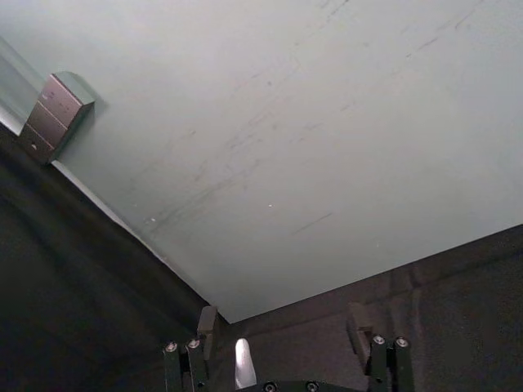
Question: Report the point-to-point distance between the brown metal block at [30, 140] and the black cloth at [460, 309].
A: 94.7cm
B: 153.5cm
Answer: A

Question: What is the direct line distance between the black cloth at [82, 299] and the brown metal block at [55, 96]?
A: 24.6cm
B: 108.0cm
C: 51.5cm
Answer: C

